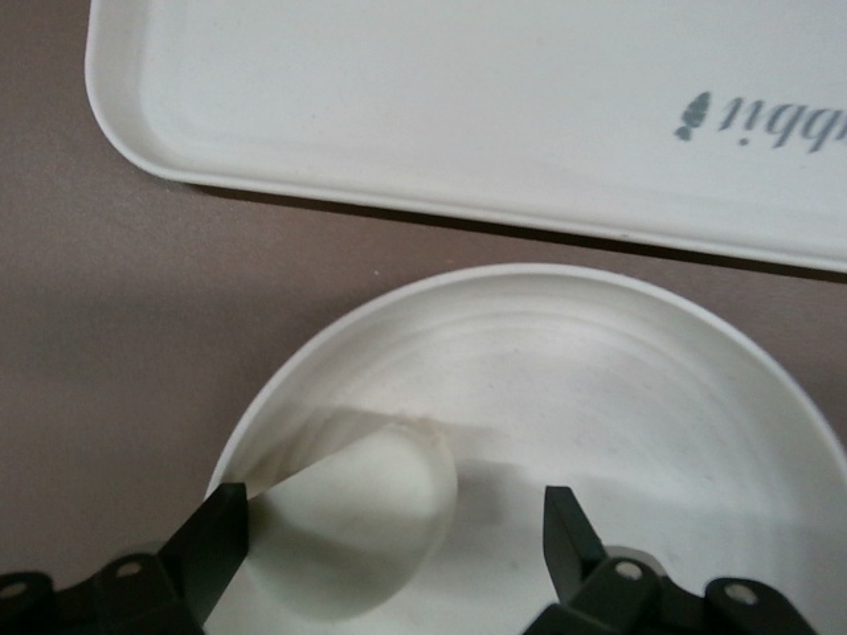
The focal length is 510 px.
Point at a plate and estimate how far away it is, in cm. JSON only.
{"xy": [635, 398], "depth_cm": 16.6}
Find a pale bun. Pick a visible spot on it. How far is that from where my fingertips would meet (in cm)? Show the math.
Where the fingertips would meet: at (395, 517), depth ≈ 16.4 cm
Pale bun: at (359, 531), depth ≈ 14.1 cm
Ahead = object depth - fingertip depth = 14.1 - 16.4 = -2.3 cm
Right of the fingertips ≈ -0.9 cm
Down from the fingertips ≈ -0.5 cm
Total distance = √(ahead² + right² + down²) = √((-2.3)² + (-0.9)² + (-0.5)²) = 2.5 cm
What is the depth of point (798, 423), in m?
0.152
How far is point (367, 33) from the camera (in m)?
0.164
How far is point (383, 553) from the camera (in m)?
0.141
